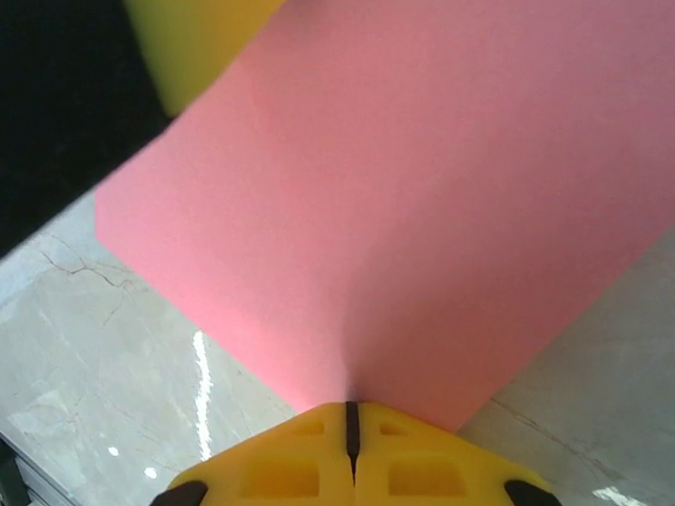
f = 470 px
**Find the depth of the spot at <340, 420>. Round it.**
0.08m.

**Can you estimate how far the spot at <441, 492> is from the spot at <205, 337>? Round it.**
0.06m.

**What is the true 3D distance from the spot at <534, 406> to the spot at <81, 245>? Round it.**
0.12m.

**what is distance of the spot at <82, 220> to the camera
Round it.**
0.12m.

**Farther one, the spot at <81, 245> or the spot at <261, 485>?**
The spot at <81, 245>.

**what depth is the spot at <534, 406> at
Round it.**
0.07m.

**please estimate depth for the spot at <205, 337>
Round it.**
0.11m.

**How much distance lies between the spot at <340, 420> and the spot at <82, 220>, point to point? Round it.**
0.08m.

